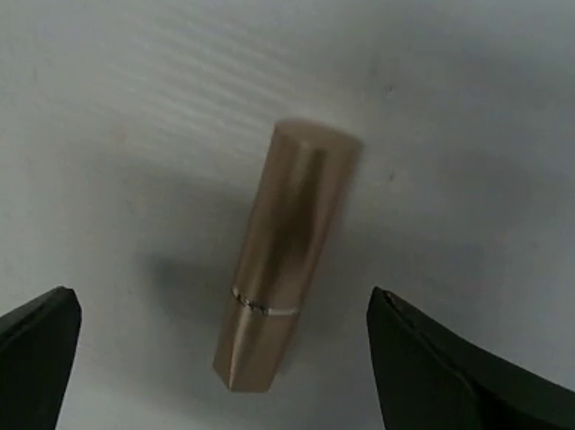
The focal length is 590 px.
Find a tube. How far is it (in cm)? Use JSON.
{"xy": [277, 256], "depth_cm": 15.2}
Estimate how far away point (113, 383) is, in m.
0.208
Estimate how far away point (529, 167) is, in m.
0.144
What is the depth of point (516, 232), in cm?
15.1
